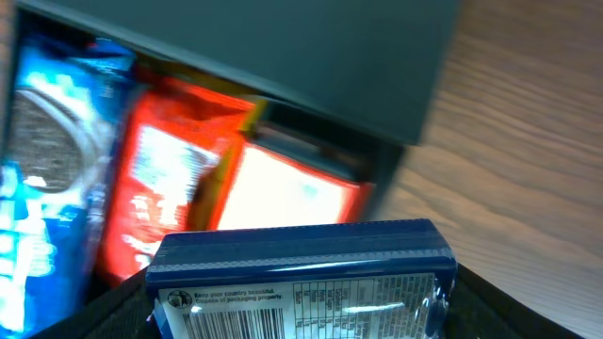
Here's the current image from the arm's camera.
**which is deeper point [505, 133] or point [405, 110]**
Point [505, 133].

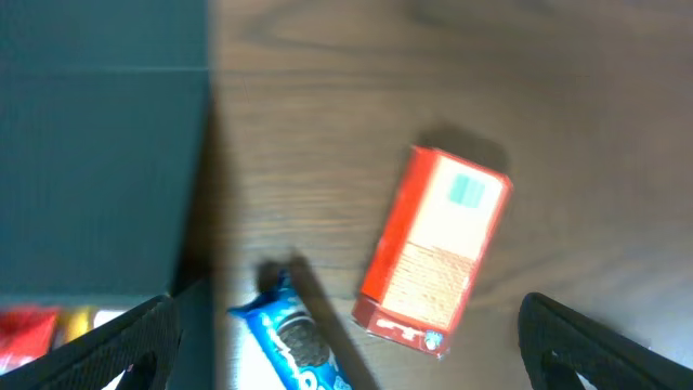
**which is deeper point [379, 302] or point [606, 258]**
Point [606, 258].

